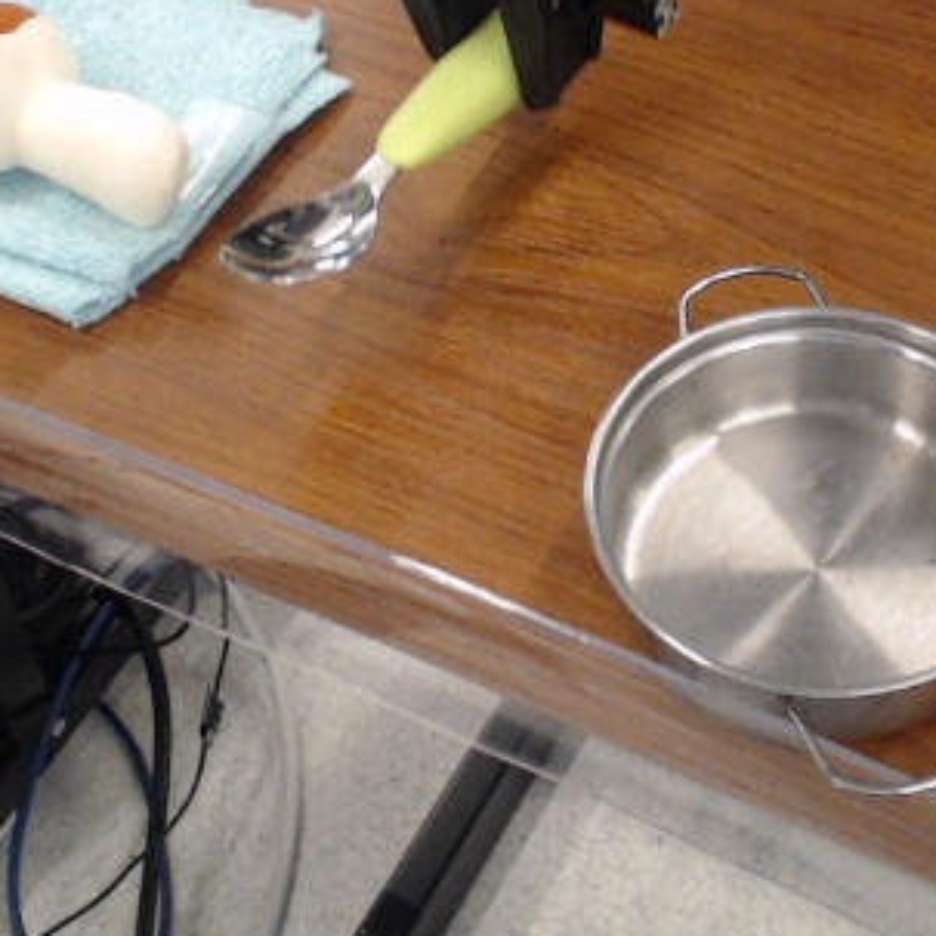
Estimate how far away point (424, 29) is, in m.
0.486
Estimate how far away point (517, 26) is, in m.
0.459
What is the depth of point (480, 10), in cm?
49.5
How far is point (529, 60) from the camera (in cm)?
46.9
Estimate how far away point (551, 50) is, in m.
0.459
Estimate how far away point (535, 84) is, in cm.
47.7
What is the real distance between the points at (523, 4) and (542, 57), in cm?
1.8
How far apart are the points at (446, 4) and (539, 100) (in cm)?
3.4
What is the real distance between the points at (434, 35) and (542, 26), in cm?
4.5
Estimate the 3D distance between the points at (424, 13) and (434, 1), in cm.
0.7
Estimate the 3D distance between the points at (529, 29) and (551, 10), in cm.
1.2
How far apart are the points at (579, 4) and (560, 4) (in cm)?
0.9
